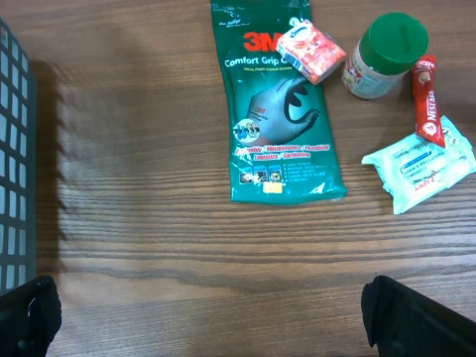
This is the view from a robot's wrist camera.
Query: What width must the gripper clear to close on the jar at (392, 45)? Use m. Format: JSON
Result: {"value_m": 0.062}
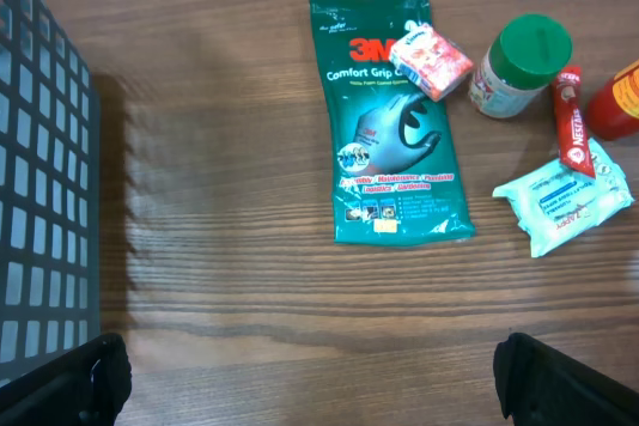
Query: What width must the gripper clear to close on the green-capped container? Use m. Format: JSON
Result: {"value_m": 0.061}
